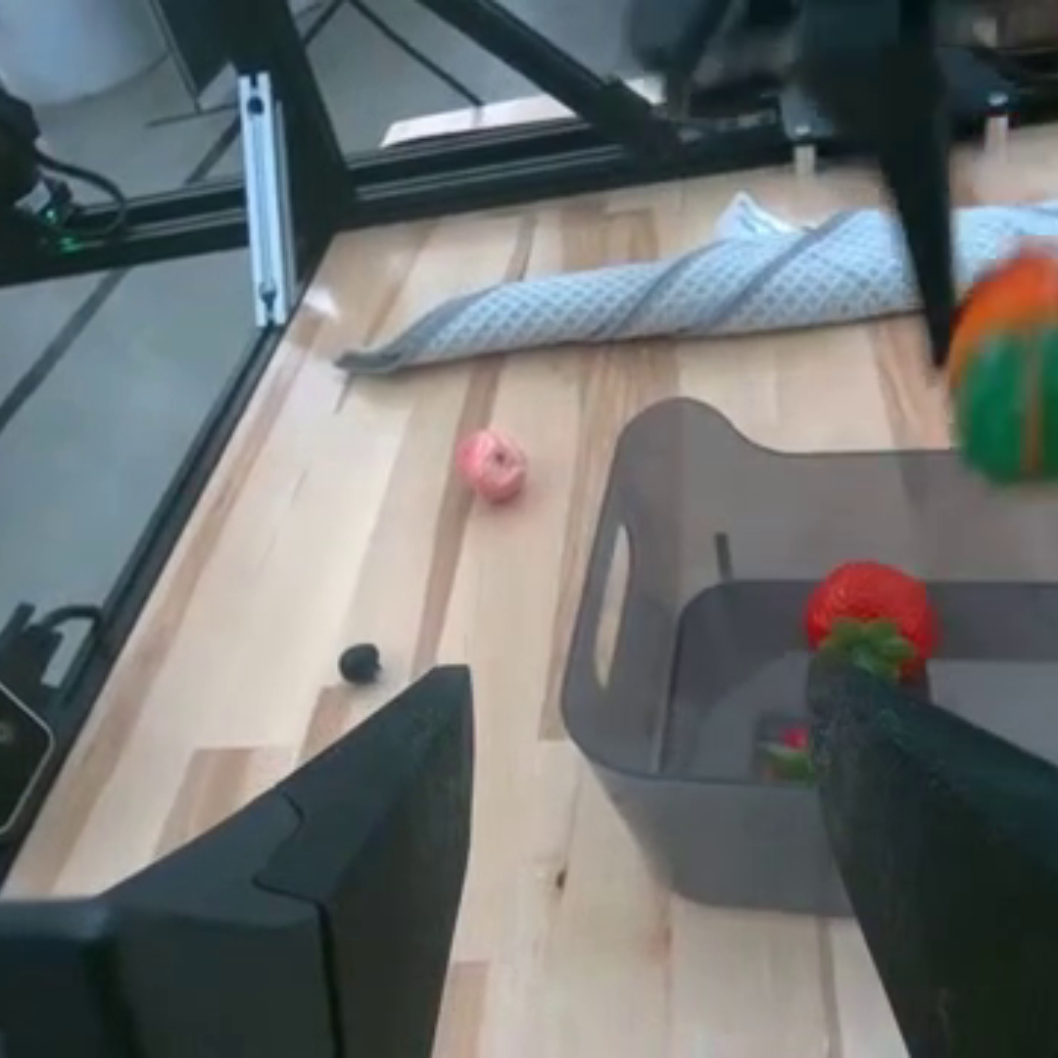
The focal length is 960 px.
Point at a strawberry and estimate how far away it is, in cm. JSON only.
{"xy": [865, 615], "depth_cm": 28.6}
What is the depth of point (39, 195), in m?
0.68
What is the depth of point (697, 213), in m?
0.55
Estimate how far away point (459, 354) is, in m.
0.48
